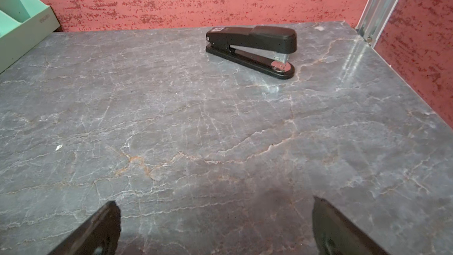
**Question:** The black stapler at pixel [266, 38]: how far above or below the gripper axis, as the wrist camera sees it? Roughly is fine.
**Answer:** Up: 32 mm

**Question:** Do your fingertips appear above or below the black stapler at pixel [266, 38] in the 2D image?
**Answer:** Below

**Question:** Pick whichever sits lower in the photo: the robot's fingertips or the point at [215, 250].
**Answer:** The point at [215, 250]

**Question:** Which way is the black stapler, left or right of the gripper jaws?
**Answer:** Right

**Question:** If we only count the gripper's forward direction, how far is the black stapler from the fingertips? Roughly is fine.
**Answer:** 220 mm

